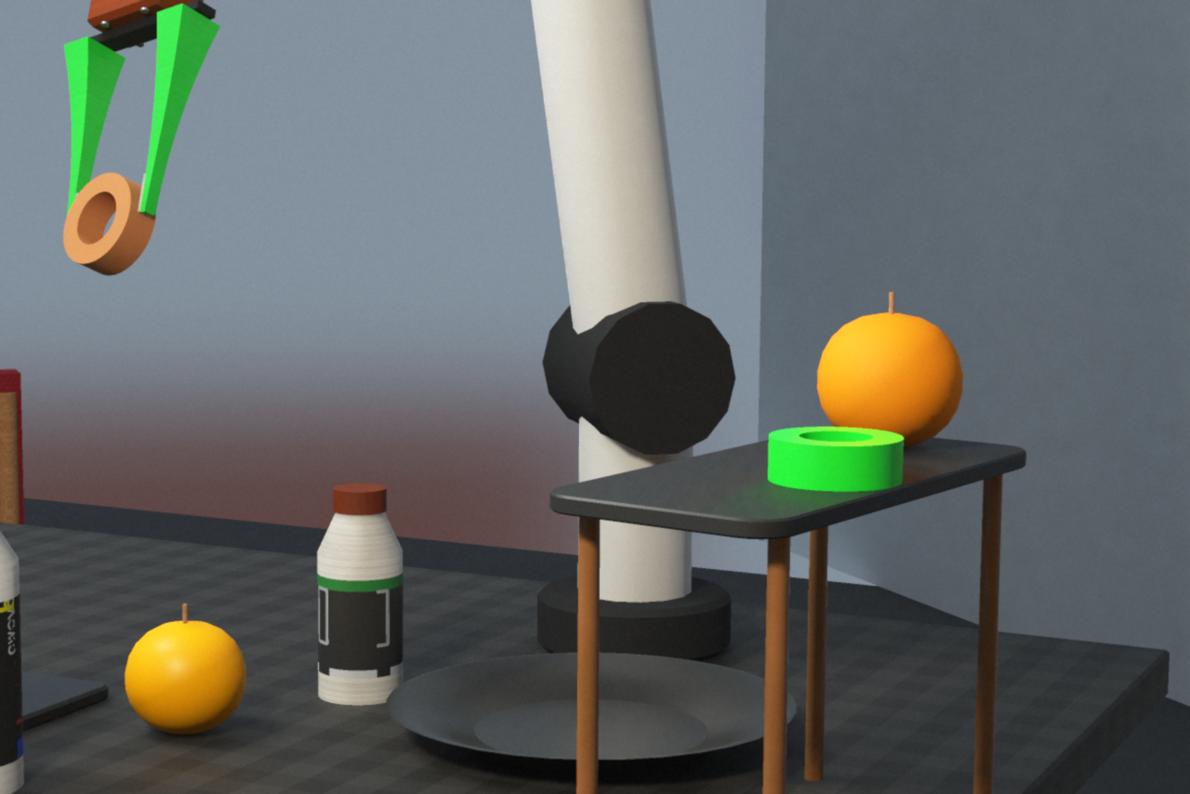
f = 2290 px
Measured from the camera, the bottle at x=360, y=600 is 1.27 meters away.
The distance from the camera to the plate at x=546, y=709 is 1.25 meters.
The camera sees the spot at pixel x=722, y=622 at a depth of 1.39 meters.
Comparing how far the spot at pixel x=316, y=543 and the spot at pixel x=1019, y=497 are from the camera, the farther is the spot at pixel x=316, y=543.
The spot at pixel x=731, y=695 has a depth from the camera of 1.25 meters.
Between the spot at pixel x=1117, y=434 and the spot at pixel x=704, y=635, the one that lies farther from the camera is the spot at pixel x=1117, y=434.
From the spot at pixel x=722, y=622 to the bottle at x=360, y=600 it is 0.24 meters.
